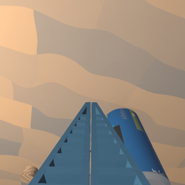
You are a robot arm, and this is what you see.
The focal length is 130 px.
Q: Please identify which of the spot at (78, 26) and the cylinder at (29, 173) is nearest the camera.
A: The spot at (78, 26)
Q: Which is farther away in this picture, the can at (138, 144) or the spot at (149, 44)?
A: The spot at (149, 44)
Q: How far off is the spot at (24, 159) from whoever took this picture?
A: 30.5cm
